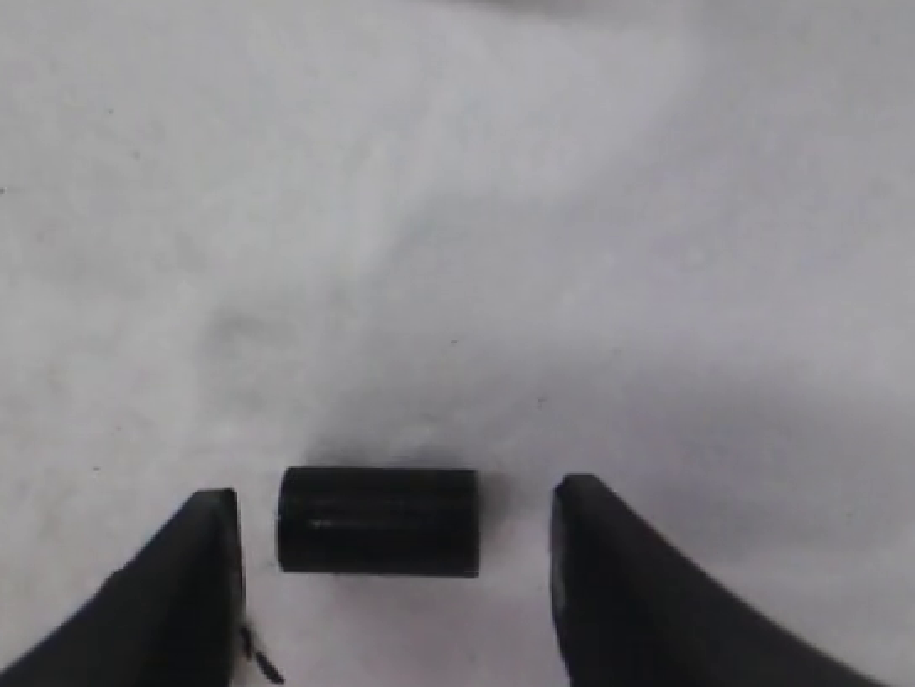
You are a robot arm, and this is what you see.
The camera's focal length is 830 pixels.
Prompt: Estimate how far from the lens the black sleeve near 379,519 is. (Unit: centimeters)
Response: roughly 13.7 cm

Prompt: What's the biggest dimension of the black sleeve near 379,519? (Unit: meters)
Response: roughly 0.033 m

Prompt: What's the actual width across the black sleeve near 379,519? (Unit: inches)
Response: roughly 0.7 in

